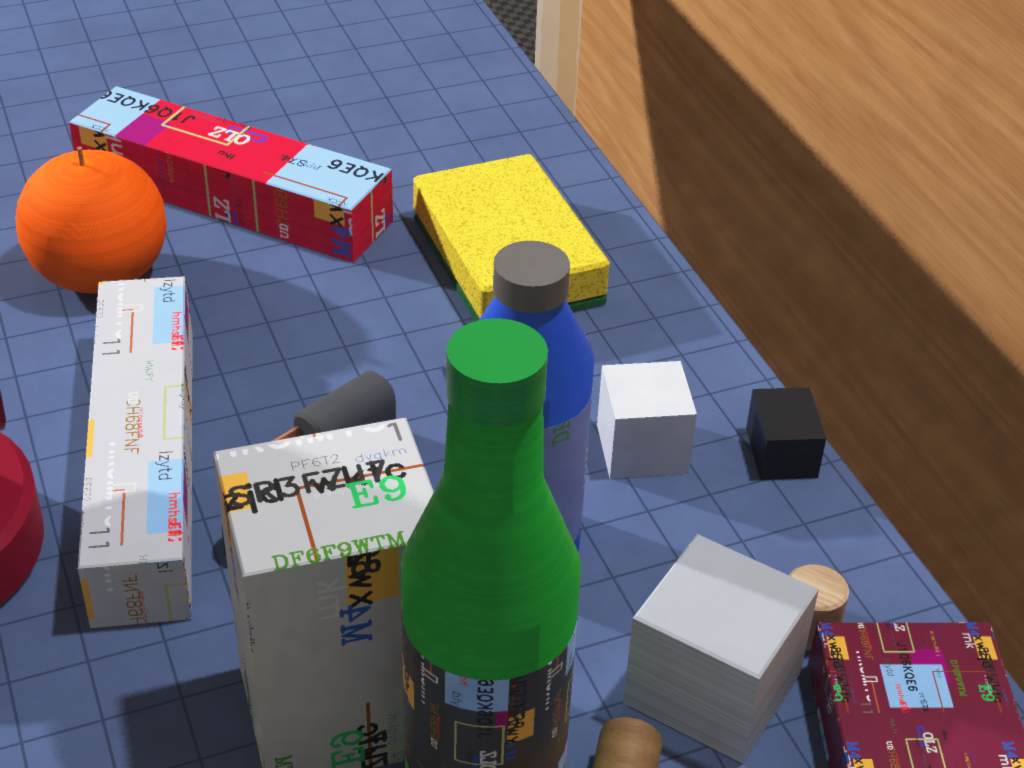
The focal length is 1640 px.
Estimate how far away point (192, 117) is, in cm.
94.1
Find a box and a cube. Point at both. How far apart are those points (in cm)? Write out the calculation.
Box: pixel (139, 457), depth: about 72.4 cm
Cube: pixel (646, 419), depth: about 75.6 cm
Offset across the image: about 22.7 cm
Depth offset = 75.6 - 72.4 = 3.2 cm
Straight-line distance = sqrt(offset across the image^2 + depth offset^2) = sqrt(22.7^2 + 3.2^2) = 22.9 cm
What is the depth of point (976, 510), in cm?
117.7
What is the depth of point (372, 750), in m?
0.642
